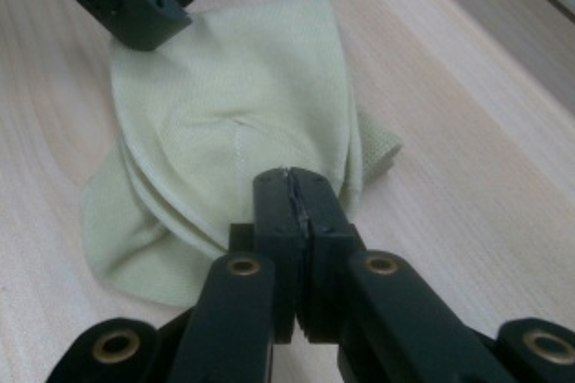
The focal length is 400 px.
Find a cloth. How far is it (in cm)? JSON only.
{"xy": [235, 107], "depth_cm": 11.2}
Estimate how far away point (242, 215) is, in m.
0.097
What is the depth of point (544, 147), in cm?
13.6
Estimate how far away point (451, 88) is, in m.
0.146
